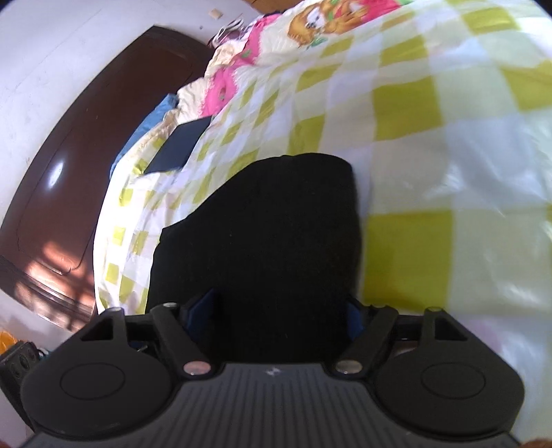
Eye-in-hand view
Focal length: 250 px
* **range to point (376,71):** 19.8cm
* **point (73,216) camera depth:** 72.5cm
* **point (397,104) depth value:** 15.6cm
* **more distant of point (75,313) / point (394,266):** Point (75,313)
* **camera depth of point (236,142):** 38.2cm
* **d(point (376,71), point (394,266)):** 18.6cm
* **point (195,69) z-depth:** 111.0cm
